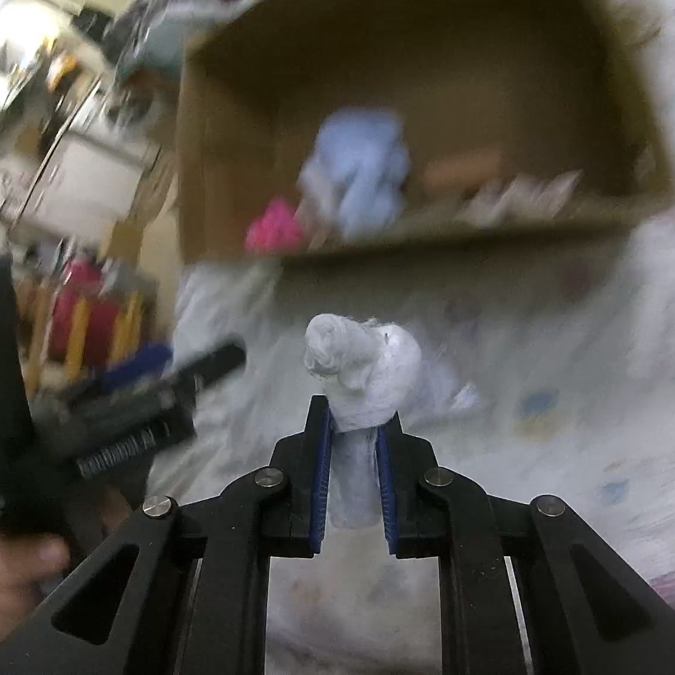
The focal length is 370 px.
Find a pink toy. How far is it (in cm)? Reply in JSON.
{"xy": [274, 229], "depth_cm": 26.4}
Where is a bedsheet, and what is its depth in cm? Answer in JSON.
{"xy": [652, 409], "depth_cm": 12.3}
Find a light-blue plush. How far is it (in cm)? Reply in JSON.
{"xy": [360, 173], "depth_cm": 19.3}
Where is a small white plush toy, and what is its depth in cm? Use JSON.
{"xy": [360, 374], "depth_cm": 11.5}
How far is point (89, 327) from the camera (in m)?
1.338
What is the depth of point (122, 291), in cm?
142.0
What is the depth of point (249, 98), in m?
0.280
